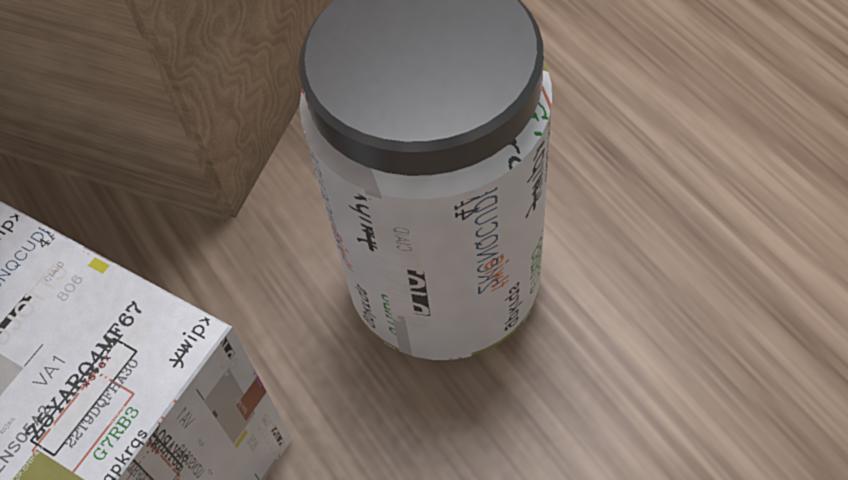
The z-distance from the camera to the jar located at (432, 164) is 26.3 centimeters.
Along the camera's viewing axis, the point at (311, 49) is 27.7 centimeters out.
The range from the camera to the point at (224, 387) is 29.0 centimeters.
